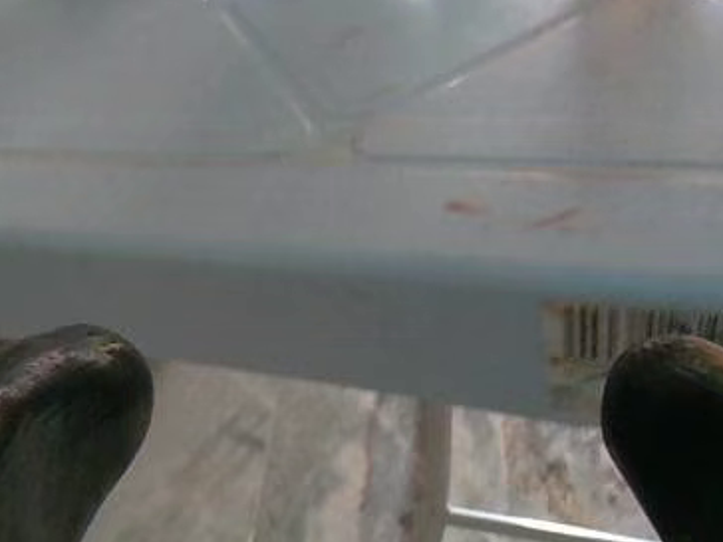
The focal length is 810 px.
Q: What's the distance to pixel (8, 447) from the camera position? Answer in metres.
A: 0.068 metres
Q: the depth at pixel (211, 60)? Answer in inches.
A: 9.5 inches
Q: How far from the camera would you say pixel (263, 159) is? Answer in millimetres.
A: 191 millimetres
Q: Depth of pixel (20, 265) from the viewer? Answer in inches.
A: 7.5 inches
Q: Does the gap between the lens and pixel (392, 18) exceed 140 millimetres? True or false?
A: True
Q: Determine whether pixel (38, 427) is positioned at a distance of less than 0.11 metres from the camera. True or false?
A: True
